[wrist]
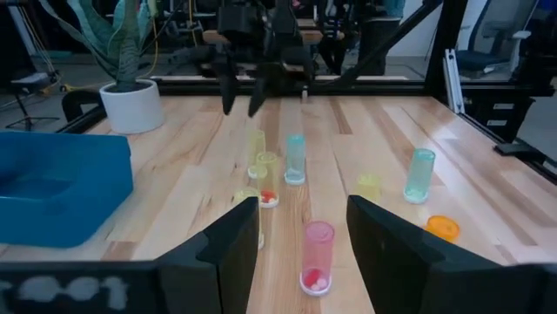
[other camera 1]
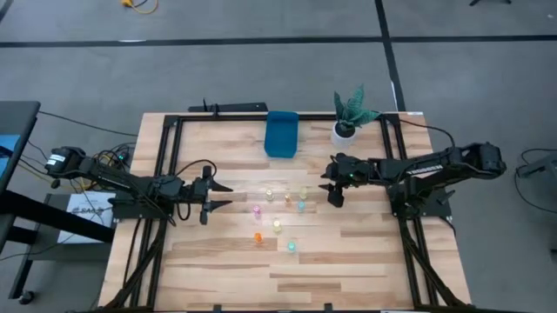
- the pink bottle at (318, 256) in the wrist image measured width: 22 millimeters
